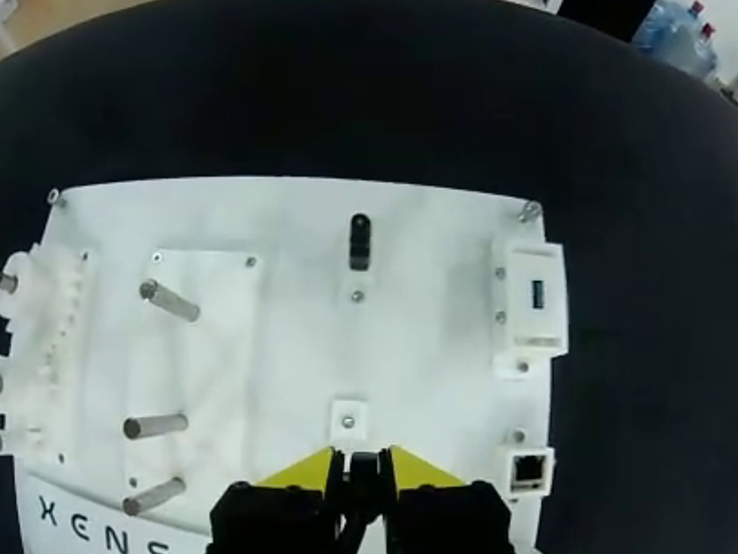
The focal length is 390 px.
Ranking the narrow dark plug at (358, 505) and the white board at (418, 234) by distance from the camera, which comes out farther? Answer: the white board
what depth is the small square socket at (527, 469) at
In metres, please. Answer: about 0.132 metres
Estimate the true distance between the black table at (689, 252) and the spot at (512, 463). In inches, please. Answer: about 7.3 inches
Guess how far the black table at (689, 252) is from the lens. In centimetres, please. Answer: about 18.7 centimetres
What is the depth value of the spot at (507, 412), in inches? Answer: about 6.0 inches
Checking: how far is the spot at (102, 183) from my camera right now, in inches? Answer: about 7.6 inches
